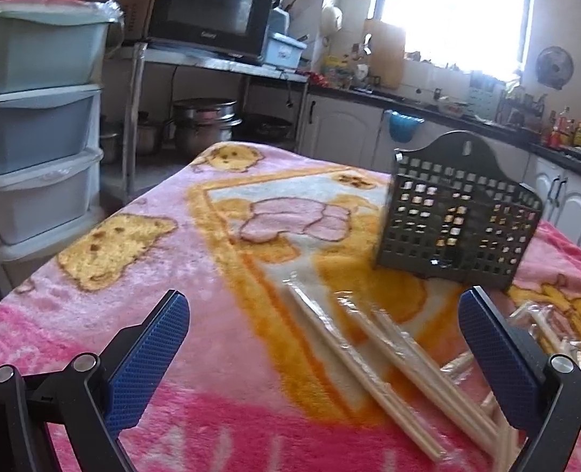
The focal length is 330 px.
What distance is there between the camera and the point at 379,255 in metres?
0.34

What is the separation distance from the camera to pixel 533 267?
14.98 inches

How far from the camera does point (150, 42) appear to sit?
0.65 metres

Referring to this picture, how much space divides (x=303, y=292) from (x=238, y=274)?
0.06 metres

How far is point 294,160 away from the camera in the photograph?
721 millimetres

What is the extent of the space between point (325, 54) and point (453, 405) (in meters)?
2.23

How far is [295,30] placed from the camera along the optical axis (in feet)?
5.74

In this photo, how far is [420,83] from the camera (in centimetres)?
189.2

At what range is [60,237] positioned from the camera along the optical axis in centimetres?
61.1

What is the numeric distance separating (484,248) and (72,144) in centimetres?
78.6

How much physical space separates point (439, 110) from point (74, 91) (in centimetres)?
188.5

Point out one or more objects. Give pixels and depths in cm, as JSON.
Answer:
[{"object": "microwave", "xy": [207, 3], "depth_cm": 69.7}, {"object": "pink cartoon blanket", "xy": [158, 266], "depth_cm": 29.2}, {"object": "holder", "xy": [458, 212], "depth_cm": 31.2}]

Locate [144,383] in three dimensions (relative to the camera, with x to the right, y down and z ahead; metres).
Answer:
(-0.042, 0.042, 0.080)

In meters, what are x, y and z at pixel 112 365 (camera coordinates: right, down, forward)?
(-0.046, 0.034, 0.071)

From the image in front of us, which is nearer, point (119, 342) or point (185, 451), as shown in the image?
point (119, 342)

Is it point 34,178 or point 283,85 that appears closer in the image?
point 34,178

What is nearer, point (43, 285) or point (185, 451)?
point (185, 451)

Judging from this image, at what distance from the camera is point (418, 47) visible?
1.85 m
